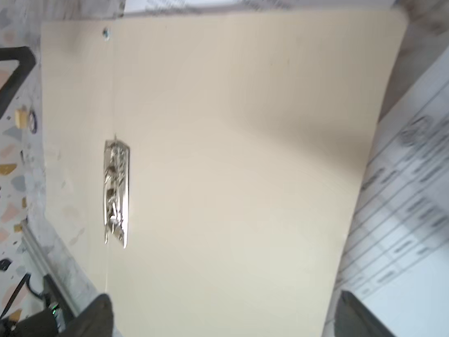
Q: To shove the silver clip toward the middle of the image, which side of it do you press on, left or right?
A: left
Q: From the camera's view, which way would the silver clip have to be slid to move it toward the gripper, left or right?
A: right
